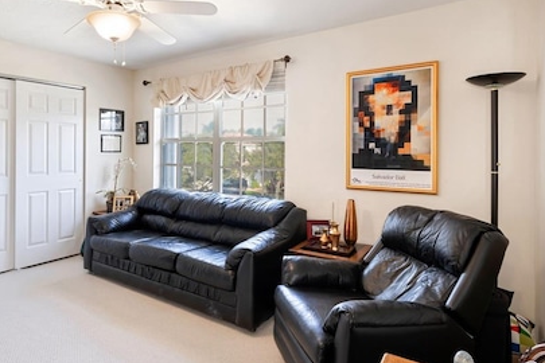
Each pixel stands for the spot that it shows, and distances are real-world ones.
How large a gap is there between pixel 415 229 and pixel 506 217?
2.80ft

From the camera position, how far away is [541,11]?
237 centimetres

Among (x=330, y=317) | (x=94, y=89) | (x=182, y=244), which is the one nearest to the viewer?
(x=330, y=317)

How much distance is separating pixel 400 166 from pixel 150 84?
10.8 feet

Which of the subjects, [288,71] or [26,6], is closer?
[26,6]

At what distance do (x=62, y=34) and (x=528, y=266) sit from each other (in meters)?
4.34

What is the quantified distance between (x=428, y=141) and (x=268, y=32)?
1750mm

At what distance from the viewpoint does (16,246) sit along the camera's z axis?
3636 millimetres

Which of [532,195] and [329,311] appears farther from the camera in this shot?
[532,195]

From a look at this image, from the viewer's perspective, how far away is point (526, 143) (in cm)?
263

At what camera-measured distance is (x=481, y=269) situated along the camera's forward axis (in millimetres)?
1808

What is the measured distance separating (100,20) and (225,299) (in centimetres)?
216

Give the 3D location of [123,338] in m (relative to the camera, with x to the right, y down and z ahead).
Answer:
(-1.07, 1.10, 2.46)

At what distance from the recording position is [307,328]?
73.8 inches

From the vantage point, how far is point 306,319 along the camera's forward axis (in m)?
1.94

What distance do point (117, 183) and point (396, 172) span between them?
3541 mm

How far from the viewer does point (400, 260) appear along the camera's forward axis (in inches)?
95.3

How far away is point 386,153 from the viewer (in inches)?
121

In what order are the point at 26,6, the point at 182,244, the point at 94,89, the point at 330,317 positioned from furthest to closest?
the point at 94,89 > the point at 182,244 > the point at 26,6 > the point at 330,317

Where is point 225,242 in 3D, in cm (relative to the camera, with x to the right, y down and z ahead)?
(-47, 57, 337)

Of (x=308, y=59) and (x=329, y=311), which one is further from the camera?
(x=308, y=59)

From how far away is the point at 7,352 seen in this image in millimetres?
2190

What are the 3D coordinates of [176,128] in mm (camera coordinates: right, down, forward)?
(-1309, -725, 4544)
